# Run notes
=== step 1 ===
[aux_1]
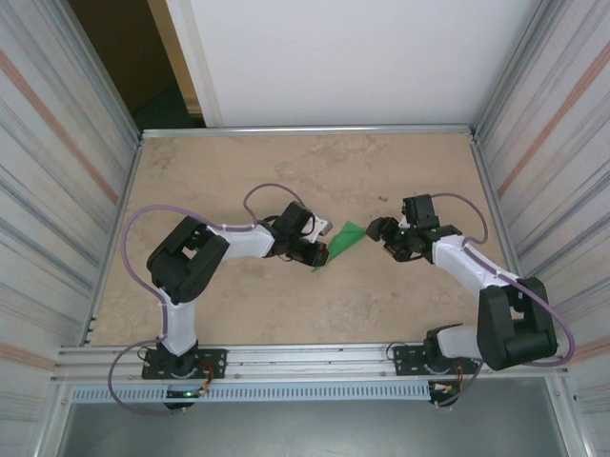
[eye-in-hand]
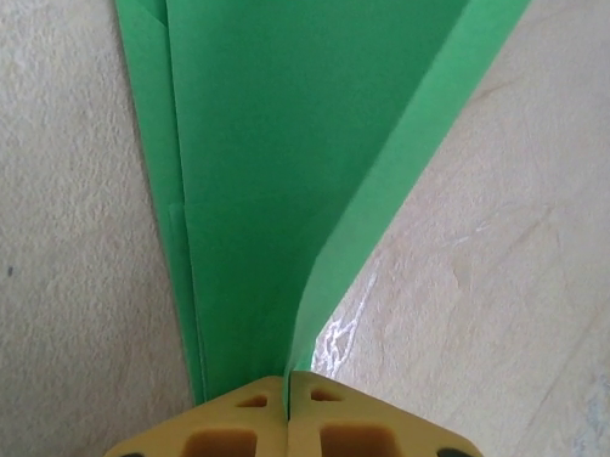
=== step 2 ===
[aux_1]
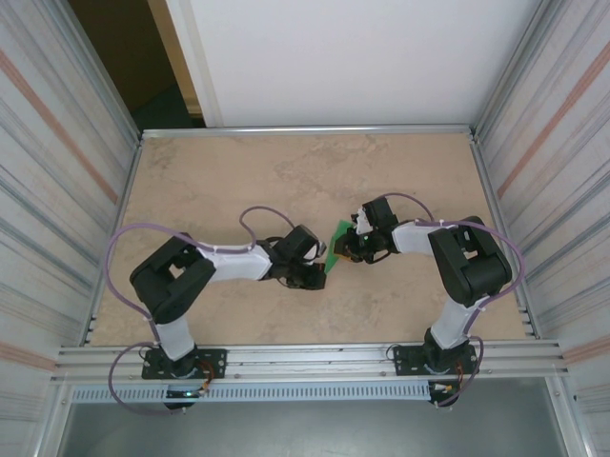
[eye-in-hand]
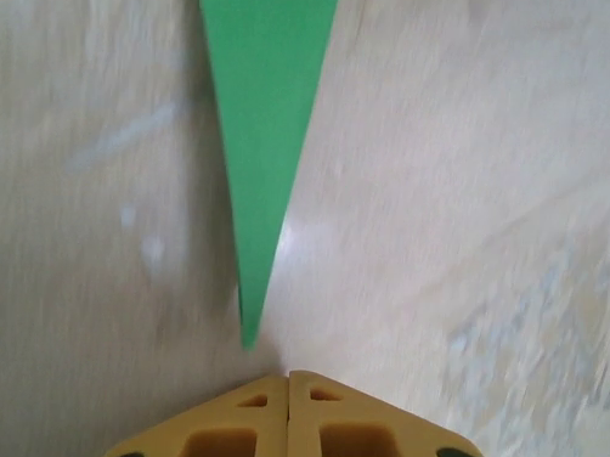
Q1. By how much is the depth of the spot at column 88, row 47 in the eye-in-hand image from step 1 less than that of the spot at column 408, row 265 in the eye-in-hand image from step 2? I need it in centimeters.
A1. 3.2 centimetres

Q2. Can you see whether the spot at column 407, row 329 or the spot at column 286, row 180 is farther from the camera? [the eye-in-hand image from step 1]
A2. The spot at column 407, row 329

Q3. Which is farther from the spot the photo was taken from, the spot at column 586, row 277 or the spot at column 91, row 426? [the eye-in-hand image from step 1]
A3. The spot at column 586, row 277

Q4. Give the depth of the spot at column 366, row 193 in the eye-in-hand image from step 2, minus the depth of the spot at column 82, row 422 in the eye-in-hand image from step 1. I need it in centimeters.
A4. 2.0 centimetres

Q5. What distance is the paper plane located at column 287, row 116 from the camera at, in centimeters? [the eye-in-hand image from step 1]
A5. About 9.0 centimetres

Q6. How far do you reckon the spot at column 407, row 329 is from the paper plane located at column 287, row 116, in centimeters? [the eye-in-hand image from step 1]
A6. About 6.1 centimetres

